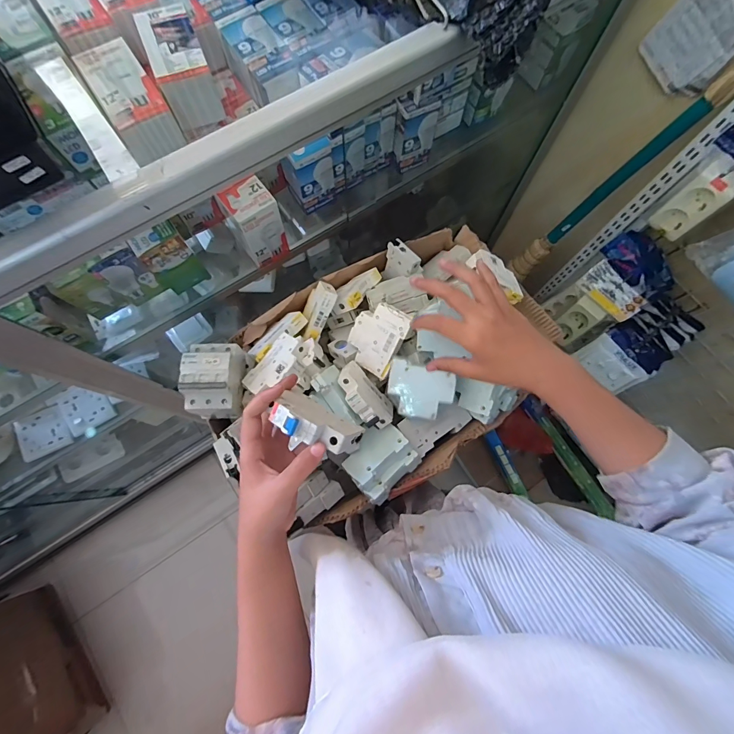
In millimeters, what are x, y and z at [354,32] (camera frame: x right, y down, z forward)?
(-17, -459, 509)

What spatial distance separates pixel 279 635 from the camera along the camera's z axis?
0.321 metres

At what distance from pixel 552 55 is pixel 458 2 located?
359 mm

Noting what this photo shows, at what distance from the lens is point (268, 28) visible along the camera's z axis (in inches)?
20.04

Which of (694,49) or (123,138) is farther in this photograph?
(694,49)

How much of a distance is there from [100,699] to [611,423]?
5.474 feet

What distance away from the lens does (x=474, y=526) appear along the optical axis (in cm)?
36.0

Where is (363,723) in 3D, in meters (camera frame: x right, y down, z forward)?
(-0.002, 0.177, 0.184)

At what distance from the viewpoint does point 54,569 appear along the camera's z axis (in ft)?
4.159

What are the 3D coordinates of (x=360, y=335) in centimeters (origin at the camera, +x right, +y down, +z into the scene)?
(-0.8, -3.9, 47.0)

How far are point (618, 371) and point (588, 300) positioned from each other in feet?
0.500

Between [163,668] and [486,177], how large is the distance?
2.191 metres

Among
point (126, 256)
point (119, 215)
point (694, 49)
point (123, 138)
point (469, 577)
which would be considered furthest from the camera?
point (694, 49)

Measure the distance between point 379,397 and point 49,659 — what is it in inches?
54.44

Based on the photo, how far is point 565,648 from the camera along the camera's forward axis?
0.579 ft

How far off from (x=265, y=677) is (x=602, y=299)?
737 mm

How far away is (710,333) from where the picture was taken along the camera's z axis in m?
0.765

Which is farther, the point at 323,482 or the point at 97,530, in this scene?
the point at 97,530

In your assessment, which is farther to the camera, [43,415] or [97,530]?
[97,530]

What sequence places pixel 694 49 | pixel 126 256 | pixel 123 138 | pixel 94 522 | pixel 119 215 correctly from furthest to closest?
1. pixel 94 522
2. pixel 694 49
3. pixel 126 256
4. pixel 123 138
5. pixel 119 215

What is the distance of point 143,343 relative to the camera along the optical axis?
75.8 centimetres

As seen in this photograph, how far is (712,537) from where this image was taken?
294 millimetres

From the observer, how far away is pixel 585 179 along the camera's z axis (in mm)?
824
